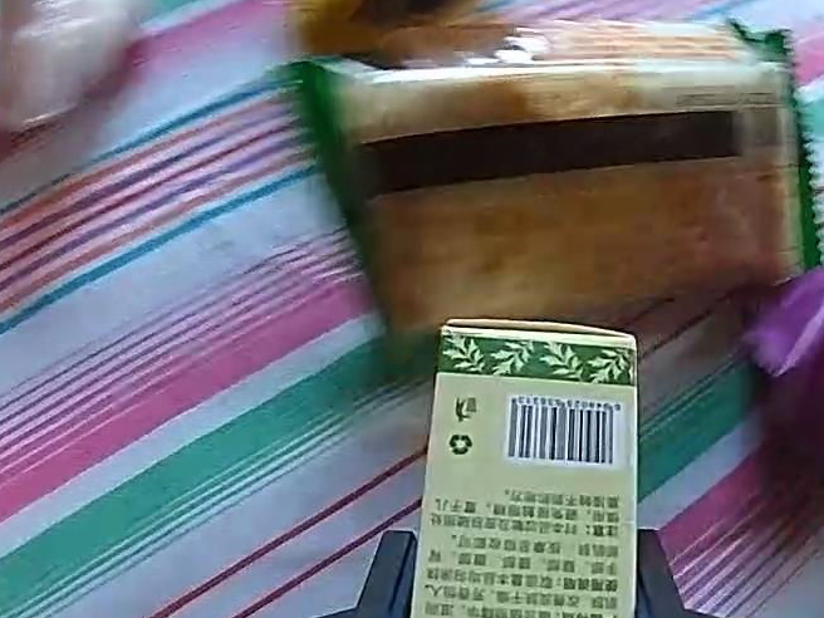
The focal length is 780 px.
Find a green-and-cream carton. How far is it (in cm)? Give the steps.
Pixel: (526, 577)
Endpoints: (415, 566), (636, 573)
Size in the image = √((636 - 415)² + (573 - 566)²) = 221 px
Real size ≈ 2.9 cm
Depth = focal length · real size / size in the image = 780 · 2.9 / 221 = 10.2 cm
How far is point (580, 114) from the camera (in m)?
0.14
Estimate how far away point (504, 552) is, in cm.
9.8
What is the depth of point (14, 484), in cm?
12.3
